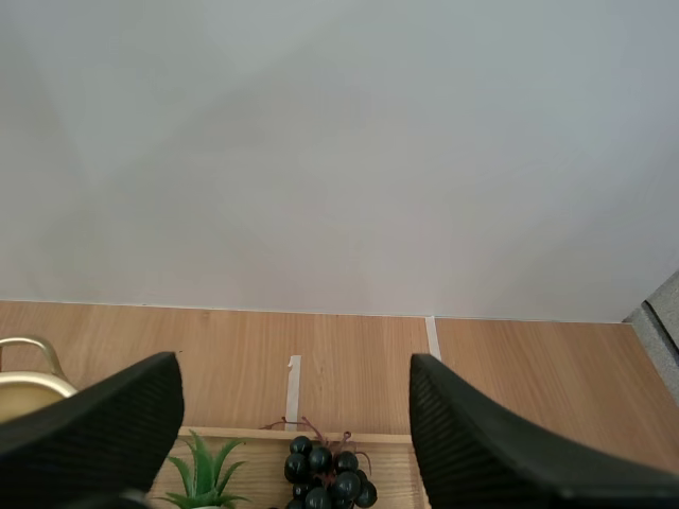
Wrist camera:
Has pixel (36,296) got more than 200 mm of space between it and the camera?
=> Yep.
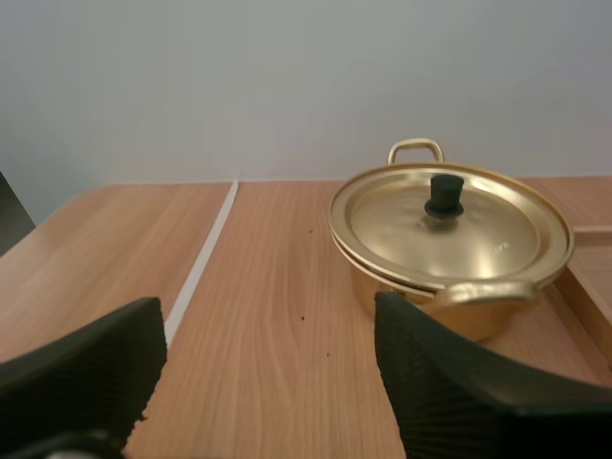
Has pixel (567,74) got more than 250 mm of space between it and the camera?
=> Yep.
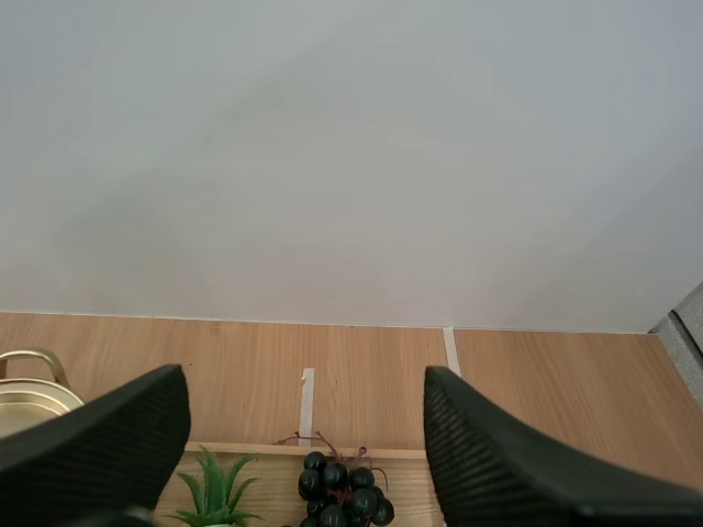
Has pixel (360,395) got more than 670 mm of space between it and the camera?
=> Nope.
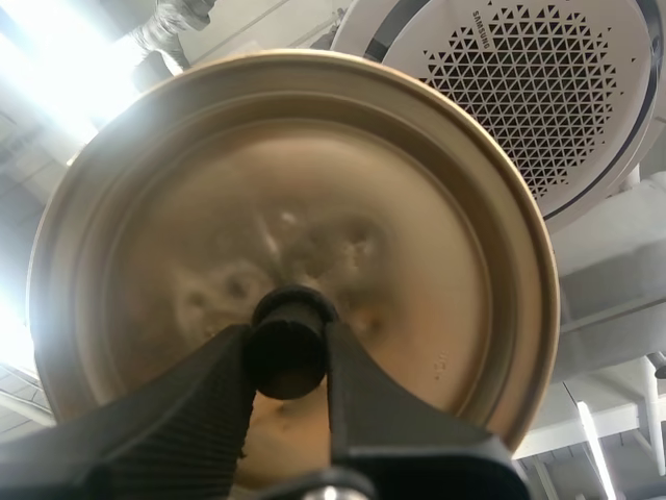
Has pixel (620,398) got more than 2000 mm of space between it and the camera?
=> Yep.
